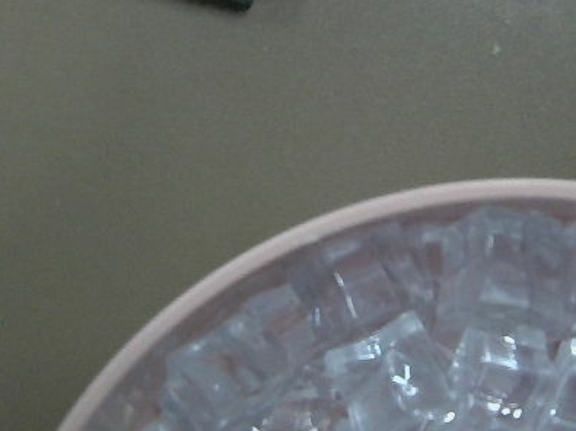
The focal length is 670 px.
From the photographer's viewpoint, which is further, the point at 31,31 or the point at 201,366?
the point at 31,31

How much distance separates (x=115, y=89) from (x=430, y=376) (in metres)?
0.13

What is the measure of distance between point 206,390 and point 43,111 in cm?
11.2

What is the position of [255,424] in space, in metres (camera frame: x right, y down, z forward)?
(-0.007, 0.050, 0.163)

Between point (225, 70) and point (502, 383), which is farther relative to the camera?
point (225, 70)

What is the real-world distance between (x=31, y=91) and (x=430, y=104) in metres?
0.13

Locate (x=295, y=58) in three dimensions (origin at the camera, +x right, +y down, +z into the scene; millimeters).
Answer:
(2, -50, 215)

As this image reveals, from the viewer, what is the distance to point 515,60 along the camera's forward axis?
21.0cm

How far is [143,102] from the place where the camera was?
21.9 centimetres

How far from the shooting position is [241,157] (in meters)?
0.22

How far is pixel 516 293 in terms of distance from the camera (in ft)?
0.50

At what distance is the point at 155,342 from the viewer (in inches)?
6.21

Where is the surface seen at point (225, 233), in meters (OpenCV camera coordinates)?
(-0.020, 0.006, 0.221)

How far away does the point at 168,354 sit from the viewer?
0.16 m

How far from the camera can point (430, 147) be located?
0.703ft

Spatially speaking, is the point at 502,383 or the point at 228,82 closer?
the point at 502,383

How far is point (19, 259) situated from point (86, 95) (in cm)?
5.7

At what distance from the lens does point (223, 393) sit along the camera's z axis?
161mm

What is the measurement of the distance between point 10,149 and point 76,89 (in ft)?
0.09

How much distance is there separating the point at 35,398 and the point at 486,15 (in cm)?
19.2

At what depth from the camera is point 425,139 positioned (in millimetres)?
214
